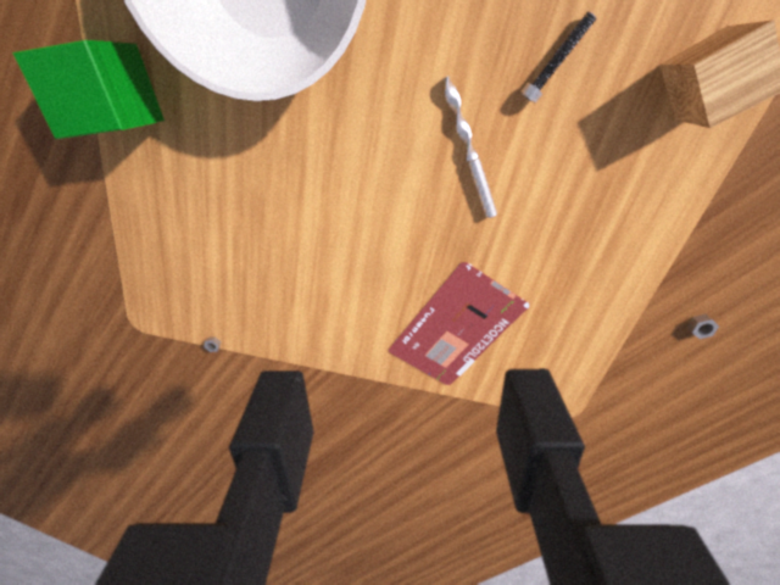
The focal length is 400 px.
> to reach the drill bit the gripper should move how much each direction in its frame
1.4 in to the right, 1.0 in up, 6.0 in forward
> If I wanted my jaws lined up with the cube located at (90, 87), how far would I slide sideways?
5.5 in to the left
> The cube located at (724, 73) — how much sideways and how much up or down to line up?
5.2 in to the right, 2.4 in up
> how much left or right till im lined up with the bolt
2.8 in to the right
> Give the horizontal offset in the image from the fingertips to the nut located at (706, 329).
7.6 in to the right
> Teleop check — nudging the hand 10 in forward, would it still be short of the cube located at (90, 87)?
no
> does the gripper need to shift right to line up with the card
yes
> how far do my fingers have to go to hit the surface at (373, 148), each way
0.6 in to the left, 1.0 in up, 6.3 in forward
